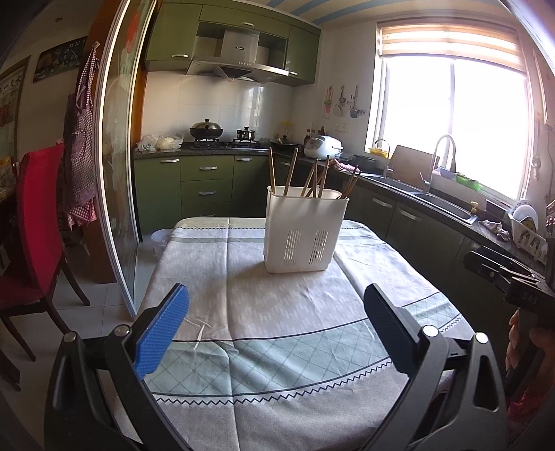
<question>Please tell me the depth of pixel (368,138) as seen from the camera. [millimetres] Roughly is fine. Answer in JSON.</question>
<answer>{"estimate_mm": 1643}</answer>
<question>Estimate how far from the lens the white holder is. [millimetres] Roughly is fine. Answer in JSON.</question>
<answer>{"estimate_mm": 374}</answer>
<question>What distance is there between pixel (118,341) and pixel (283,139) in millimetres? Roughly is fine. Answer in JSON.</question>
<answer>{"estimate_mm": 2227}</answer>
<question>Camera distance of the desk at (295,347) in millimetres? Roughly is fine. Answer in JSON.</question>
<answer>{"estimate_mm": 259}</answer>
